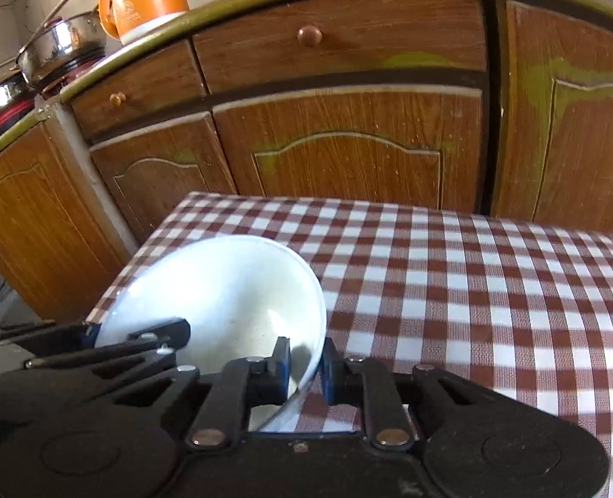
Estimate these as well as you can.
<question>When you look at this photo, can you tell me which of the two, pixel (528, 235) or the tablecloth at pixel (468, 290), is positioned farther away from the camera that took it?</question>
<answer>Pixel (528, 235) is the farther one.</answer>
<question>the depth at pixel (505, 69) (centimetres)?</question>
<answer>It's roughly 25.0 centimetres from the lens.</answer>
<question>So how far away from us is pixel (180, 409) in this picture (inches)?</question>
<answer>2.7 inches, roughly.</answer>
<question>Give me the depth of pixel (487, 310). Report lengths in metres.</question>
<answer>0.187 metres or so.</answer>
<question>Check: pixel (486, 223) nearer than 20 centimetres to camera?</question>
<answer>no</answer>
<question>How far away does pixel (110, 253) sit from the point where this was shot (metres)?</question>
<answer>About 0.721 metres.</answer>
